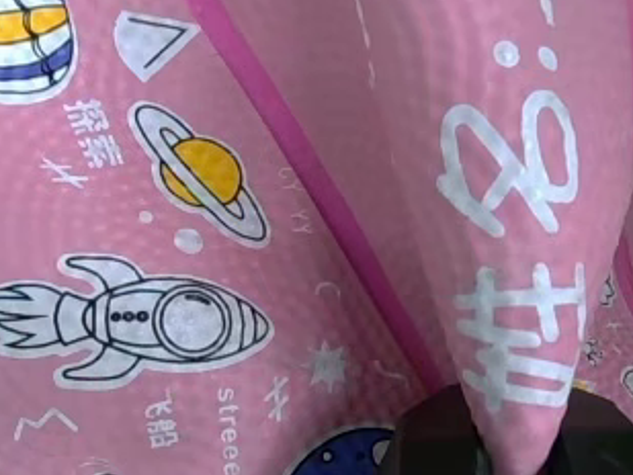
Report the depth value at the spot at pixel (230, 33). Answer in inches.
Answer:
4.1 inches
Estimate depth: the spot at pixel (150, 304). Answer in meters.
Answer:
0.092 meters
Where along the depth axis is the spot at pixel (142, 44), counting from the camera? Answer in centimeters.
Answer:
10.3 centimeters
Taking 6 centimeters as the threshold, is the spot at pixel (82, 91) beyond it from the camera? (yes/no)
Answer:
Yes
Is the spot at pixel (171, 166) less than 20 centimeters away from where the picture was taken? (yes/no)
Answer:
Yes
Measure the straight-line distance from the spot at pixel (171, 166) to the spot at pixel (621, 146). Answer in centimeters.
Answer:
5.3 centimeters
